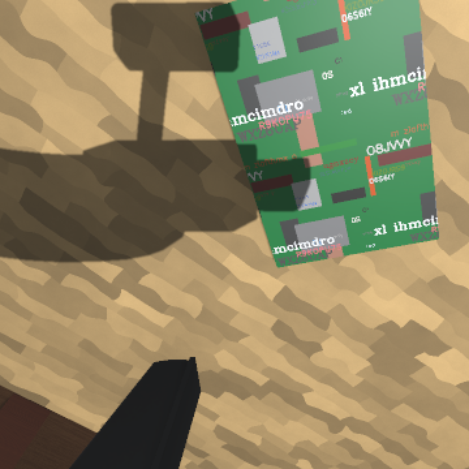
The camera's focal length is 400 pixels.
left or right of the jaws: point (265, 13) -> left
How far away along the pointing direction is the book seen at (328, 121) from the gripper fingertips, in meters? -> 0.234
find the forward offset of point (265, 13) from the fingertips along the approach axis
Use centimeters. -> 23.3
